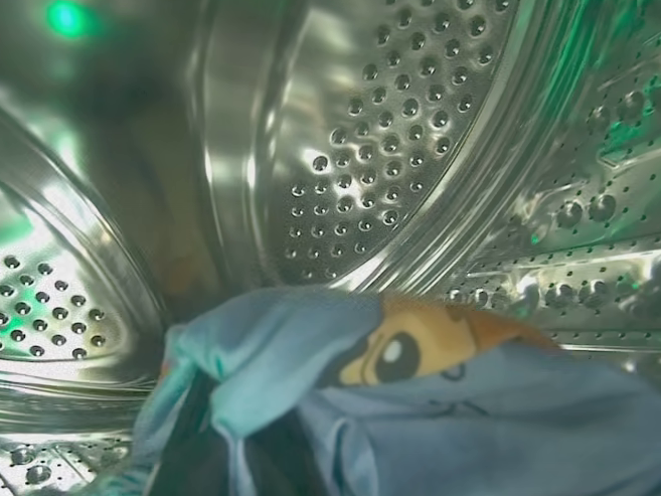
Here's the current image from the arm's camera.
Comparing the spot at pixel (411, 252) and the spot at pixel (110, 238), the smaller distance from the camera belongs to the spot at pixel (110, 238).
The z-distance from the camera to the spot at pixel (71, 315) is 0.30 m.
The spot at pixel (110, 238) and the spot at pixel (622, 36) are 0.28 m apart.
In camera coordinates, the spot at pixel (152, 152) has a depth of 0.26 m.
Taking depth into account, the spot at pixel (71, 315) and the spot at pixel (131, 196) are 0.10 m apart.
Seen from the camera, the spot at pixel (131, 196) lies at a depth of 0.26 m.
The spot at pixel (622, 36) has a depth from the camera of 0.27 m.
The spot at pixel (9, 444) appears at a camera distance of 0.28 m.
